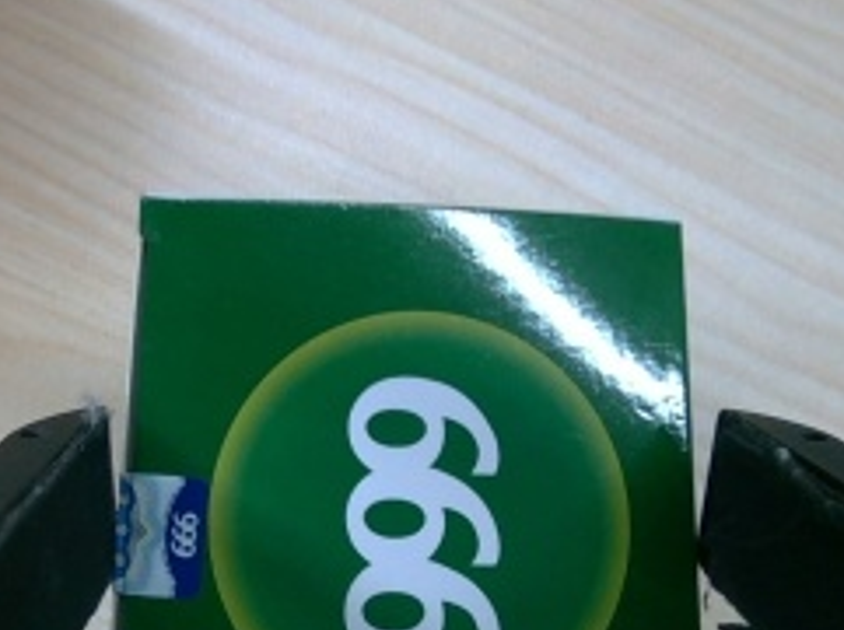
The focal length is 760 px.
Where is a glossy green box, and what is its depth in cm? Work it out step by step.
Pixel: (407, 362)
Opposite edges: (208, 507), (691, 507)
Size in the image = 691 − 208 = 483 px
True size ≈ 5.7 cm
Depth = focal length × true size / size in the image = 760 × 5.7 / 483 = 9.0 cm
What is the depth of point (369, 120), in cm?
18.6
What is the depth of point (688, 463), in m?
0.087
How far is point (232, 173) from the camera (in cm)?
18.3
